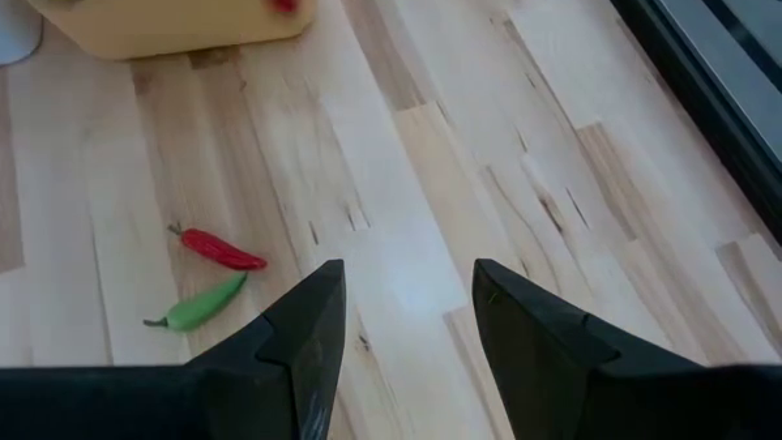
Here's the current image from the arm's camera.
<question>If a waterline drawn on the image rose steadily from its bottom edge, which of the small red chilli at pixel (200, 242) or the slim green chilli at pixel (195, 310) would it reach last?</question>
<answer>The small red chilli.</answer>
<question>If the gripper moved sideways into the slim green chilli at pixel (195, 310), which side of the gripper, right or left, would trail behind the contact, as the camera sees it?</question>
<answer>Right.</answer>
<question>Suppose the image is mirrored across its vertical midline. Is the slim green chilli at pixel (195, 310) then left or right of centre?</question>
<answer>Right.</answer>
